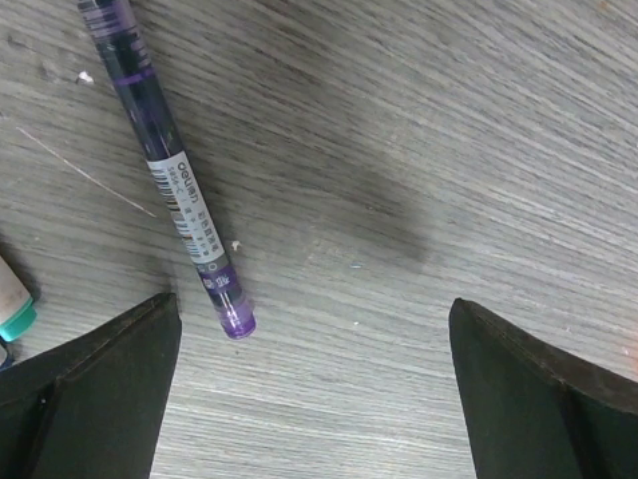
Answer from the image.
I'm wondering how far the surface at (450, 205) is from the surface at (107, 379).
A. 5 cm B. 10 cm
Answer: B
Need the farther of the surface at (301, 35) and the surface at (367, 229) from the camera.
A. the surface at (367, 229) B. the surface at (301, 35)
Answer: A
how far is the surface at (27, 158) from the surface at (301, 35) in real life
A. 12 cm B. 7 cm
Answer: B
